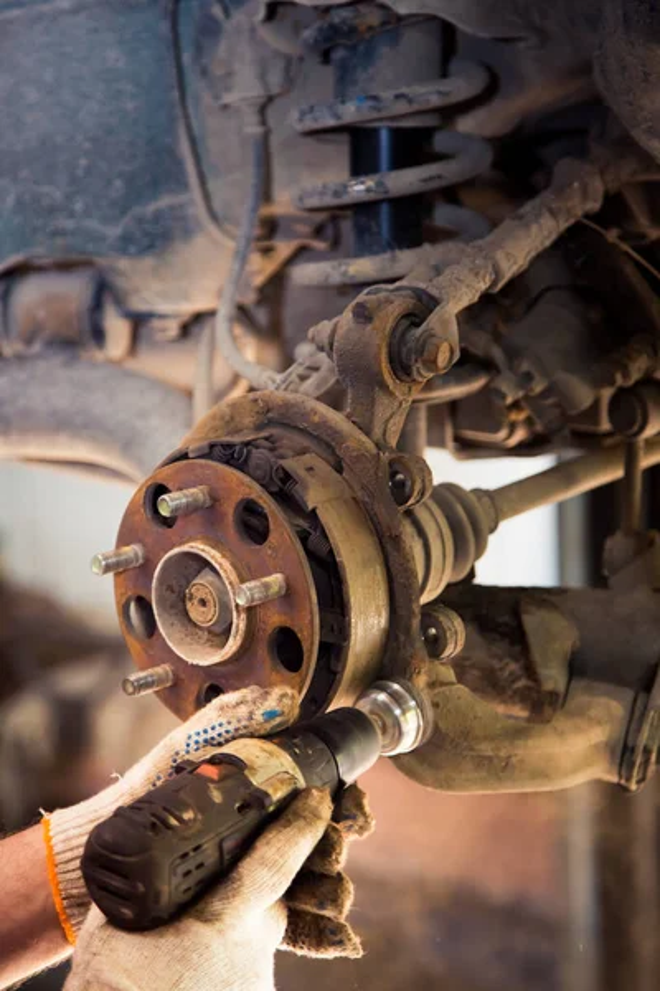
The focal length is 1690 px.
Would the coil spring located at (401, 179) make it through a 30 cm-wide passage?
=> yes
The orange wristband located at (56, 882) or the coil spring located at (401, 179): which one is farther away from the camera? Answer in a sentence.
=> Comparing the coil spring located at (401, 179) and the orange wristband located at (56, 882), the more distant object is the coil spring.
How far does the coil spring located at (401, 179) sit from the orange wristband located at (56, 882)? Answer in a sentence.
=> distance from the orange wristband located at (56, 882) to the coil spring located at (401, 179) is roughly 56.3 cm
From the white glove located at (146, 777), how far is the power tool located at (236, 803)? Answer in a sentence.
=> The direct distance between the white glove located at (146, 777) and the power tool located at (236, 803) works out to 11.4 cm.
